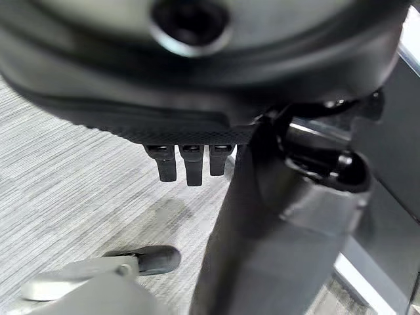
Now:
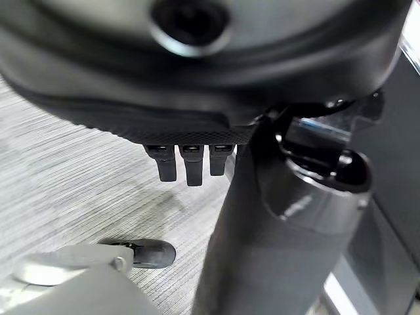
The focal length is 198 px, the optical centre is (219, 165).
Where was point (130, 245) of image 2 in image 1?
[133, 255]
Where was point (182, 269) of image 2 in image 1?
[189, 269]
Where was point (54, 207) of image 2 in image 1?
[53, 229]
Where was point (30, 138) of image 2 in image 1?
[20, 165]
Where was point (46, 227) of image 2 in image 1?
[49, 250]
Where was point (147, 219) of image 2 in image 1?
[147, 227]
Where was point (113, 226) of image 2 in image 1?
[115, 239]
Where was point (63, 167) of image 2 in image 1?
[57, 189]
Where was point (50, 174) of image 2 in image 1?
[45, 197]
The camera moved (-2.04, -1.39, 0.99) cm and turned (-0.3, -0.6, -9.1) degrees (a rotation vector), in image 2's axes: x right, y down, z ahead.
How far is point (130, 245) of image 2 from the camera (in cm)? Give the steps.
In image 1: (133, 255)
Lens distortion: small
With the camera's turn undone = (133, 255) rotated by (0.3, 0.6, 9.1) degrees = (123, 239)
Parallax in x = 123 - 130 = -7 px, too small to triangulate
Depth by eye ≈ 50.5 cm
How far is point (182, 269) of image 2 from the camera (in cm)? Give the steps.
In image 1: (189, 269)
Lens distortion: small
With the camera's turn undone = (189, 269) rotated by (0.3, 0.6, 9.1) degrees = (175, 262)
Parallax in x = 175 - 182 = -7 px, too small to triangulate
Depth by eye ≈ 57.4 cm
